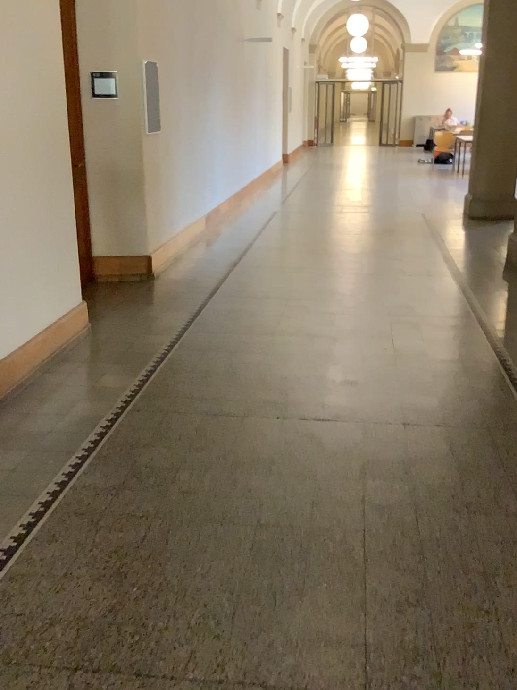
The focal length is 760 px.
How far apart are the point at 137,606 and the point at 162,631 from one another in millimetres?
149

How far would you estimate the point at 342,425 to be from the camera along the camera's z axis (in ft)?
12.1

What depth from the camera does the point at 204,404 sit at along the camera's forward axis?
395 centimetres

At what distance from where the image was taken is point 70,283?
492cm

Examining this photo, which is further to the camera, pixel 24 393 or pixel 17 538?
pixel 24 393

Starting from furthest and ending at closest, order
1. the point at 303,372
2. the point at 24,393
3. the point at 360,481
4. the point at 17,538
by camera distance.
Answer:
the point at 303,372 → the point at 24,393 → the point at 360,481 → the point at 17,538

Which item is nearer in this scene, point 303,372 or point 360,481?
point 360,481

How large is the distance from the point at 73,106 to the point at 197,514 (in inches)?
122

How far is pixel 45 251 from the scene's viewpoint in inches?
176

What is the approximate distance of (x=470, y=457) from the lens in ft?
11.0

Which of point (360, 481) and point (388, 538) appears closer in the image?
point (388, 538)

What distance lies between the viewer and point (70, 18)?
4.80 metres

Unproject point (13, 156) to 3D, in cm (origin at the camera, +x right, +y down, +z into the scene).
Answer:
(-129, -100, 399)

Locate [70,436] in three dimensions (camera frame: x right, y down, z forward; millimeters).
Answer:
(-886, 428, 3573)

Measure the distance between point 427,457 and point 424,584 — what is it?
0.94m

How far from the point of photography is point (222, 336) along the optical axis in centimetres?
497

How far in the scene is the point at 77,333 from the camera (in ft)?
16.3

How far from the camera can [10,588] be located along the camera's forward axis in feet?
8.12

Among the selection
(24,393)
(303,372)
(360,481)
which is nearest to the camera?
(360,481)

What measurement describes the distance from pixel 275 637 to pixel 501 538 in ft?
3.20

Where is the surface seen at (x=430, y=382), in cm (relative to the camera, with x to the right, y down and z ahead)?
(95, 21, 418)

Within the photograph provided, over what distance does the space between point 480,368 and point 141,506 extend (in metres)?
2.28

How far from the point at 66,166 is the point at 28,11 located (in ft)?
3.26
